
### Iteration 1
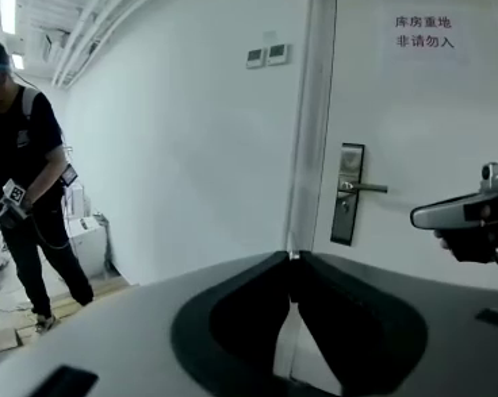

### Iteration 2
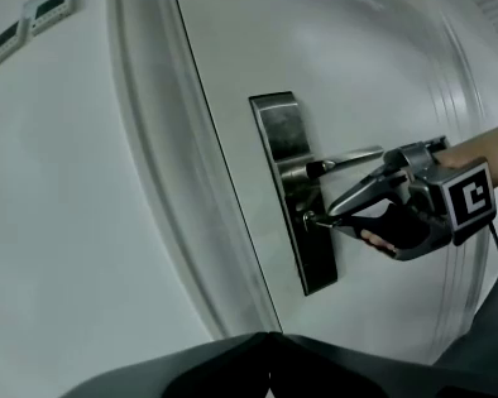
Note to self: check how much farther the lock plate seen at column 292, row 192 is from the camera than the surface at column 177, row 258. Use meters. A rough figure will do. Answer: About 0.05 m.
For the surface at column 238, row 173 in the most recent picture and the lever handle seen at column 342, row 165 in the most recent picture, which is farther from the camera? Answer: My answer is the surface at column 238, row 173 in the most recent picture.
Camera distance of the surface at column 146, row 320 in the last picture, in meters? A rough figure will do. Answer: The depth is 0.23 m.
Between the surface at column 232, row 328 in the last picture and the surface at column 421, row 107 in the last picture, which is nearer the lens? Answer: Looks like the surface at column 232, row 328 in the last picture.
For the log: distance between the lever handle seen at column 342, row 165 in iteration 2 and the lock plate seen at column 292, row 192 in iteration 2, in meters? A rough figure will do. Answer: About 0.08 m, straight-line.
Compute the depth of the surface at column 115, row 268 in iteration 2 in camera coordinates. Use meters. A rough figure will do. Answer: Maybe 0.22 m.
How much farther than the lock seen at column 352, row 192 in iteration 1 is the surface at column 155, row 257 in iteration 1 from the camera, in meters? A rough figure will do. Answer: The surface at column 155, row 257 in iteration 1 is farther by 0.79 m.
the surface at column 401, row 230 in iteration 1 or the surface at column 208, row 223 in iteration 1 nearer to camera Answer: The surface at column 401, row 230 in iteration 1, it seems.
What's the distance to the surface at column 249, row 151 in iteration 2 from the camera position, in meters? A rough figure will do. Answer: Approximately 0.28 m.
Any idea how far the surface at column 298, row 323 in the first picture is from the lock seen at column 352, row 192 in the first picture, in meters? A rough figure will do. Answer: That's roughly 0.57 m.
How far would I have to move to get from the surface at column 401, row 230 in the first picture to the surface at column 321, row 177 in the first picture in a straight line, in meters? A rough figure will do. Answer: Around 0.30 m, point to point.
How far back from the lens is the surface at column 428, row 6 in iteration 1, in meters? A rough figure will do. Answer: The depth is 0.30 m.
